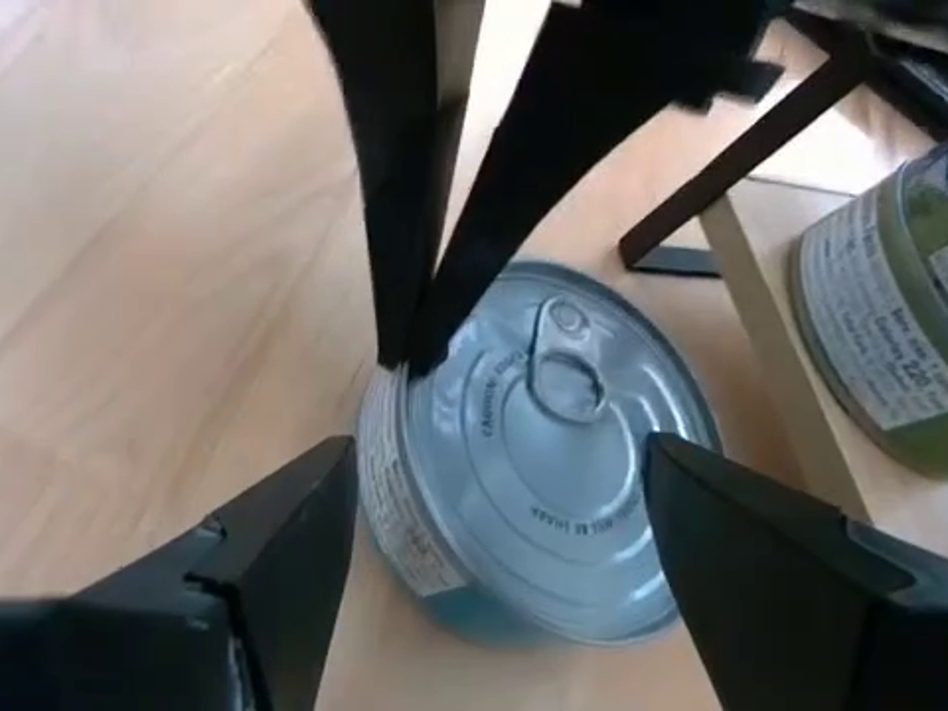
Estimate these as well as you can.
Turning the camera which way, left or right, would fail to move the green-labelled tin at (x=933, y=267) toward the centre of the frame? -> left
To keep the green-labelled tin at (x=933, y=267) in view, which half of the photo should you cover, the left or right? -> left
